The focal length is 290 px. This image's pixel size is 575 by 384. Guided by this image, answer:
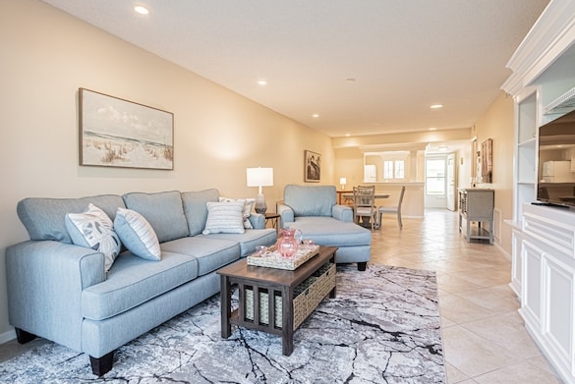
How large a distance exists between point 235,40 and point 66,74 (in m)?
1.38

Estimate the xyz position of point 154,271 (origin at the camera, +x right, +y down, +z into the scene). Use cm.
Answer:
(-85, 51, 192)

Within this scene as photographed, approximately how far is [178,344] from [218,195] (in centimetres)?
193

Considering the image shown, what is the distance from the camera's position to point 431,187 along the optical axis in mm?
11483

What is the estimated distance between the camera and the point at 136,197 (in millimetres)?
2643

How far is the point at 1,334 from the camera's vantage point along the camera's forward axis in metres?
1.98

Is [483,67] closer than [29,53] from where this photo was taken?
No

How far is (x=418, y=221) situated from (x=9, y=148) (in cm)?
779

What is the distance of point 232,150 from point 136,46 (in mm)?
1750

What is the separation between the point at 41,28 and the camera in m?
2.17

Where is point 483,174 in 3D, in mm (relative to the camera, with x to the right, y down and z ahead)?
(3679, -335, 5306)

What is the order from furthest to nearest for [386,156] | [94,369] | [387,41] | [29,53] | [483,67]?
[386,156] > [483,67] > [387,41] > [29,53] > [94,369]

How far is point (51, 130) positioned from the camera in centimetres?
225

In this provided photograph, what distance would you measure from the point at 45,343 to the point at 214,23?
2598 millimetres

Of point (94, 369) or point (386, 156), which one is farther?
point (386, 156)

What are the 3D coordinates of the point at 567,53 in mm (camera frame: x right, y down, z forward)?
(1882, -931, 1865)

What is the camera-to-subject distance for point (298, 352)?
1789 millimetres

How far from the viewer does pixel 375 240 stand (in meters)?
5.21

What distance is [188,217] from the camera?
10.1 ft

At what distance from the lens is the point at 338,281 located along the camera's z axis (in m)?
3.04

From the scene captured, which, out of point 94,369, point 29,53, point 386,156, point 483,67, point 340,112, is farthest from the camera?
point 386,156

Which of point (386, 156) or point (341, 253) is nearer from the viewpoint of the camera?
point (341, 253)

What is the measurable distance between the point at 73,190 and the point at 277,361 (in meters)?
2.06
